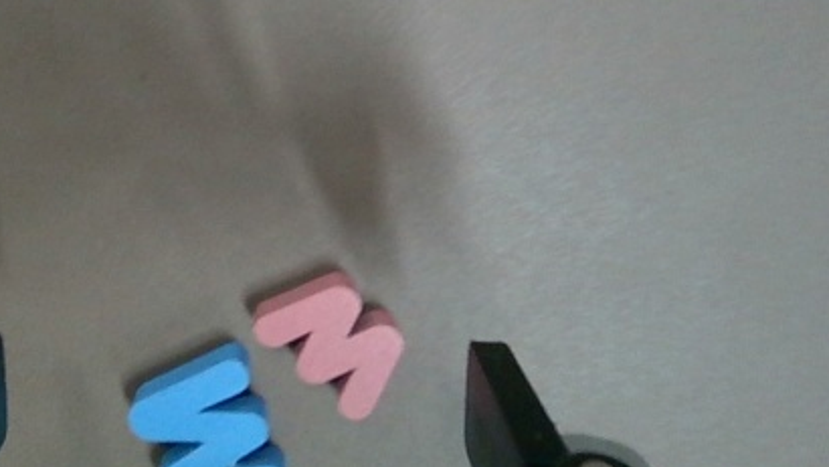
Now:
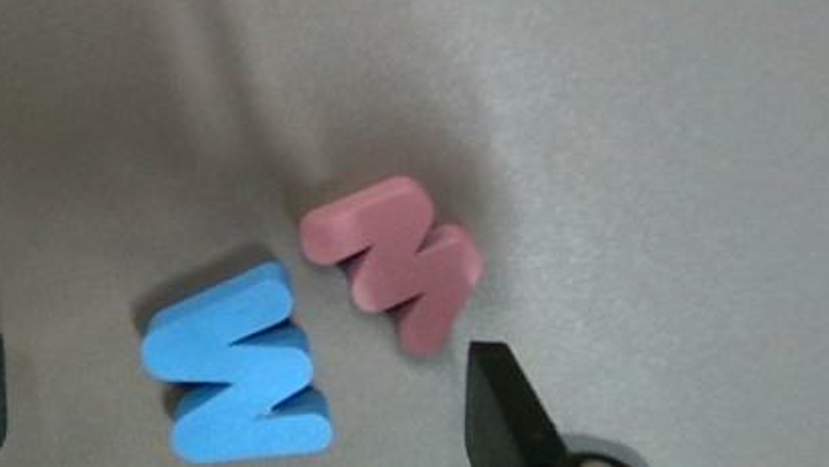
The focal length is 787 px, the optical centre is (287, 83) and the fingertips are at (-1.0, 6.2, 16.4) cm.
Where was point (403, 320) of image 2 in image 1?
[340, 390]
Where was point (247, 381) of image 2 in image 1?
[216, 440]
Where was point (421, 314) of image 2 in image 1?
[354, 385]
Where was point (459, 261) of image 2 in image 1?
[385, 341]
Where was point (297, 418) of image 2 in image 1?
out of view
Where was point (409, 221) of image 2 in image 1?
[342, 310]
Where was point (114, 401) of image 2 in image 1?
[108, 456]
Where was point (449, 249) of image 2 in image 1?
[376, 332]
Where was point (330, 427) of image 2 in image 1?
out of view
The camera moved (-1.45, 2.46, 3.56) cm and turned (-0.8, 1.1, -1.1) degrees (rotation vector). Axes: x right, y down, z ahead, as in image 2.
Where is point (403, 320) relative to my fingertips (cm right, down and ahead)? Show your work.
Match in image 1: (340, 390)
Lens distortion: small
With the camera's turn undone = (340, 390) rotated by (0.8, -1.1, 1.1) degrees = (319, 378)
Disparity in x = 319 − 403 = -84 px
Pixels from centre = 319 − 287 = 32 px
Depth = (focal length × move right − pixels from centre × move ahead) / disparity = (787 × (-1.45) − 32 × 3.56) / (-84) = (-1141.15 − 113.92) / (-84) = -1255.07 / (-84) = 14.9 cm
Right of the camera = (x − centre x) × depth / focal length = (403 − 287) × 14.9 / 787 = 2.2 cm
Down from the camera = (y − centre y) × depth / focal length = (320 − 83) × 14.9 / 787 = 4.5 cm
Offset = (right, down, depth) − fingertips = (2.2, 4.5, 14.9) − (-1.0, 6.2, 16.4) = (3.2, -1.7, -1.5) cm
Between the fingers? maybe
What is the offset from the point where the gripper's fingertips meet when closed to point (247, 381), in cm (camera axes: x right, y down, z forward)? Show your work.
Match in image 1: (216, 440)
Lens distortion: small
With the camera's turn undone = (216, 440) rotated by (0.8, -1.1, 1.1) degrees = (195, 426)
Disparity in x = 195 − 247 = -52 px
Pixels from centre = 195 − 287 = -92 px
Depth = (focal length × move right − pixels from centre × move ahead) / disparity = (787 × (-1.45) − (-92) × 3.56) / (-52) = (-1141.15 − (-327.52)) / (-52) = -813.63 / (-52) = 15.6 cm
Right of the camera = (x − centre x) × depth / focal length = (247 − 287) × 15.6 / 787 = -0.8 cm
Down from the camera = (y − centre y) × depth / focal length = (381 − 83) × 15.6 / 787 = 5.9 cm
Offset = (right, down, depth) − fingertips = (-0.8, 5.9, 15.6) − (-1.0, 6.2, 16.4) = (0.2, -0.3, -0.8) cm
Between the fingers? yes
